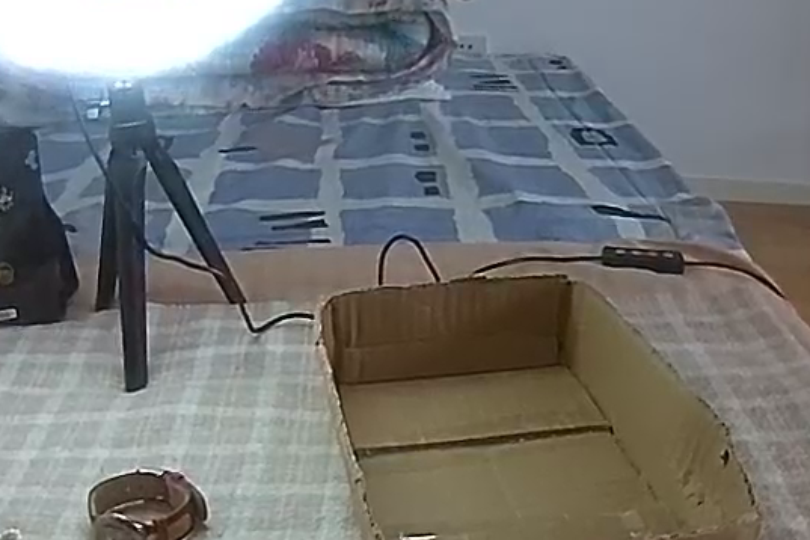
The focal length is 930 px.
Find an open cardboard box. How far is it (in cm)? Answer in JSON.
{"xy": [525, 474], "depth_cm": 50.5}
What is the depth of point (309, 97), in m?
1.321
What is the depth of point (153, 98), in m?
1.294
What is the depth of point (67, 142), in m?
1.199
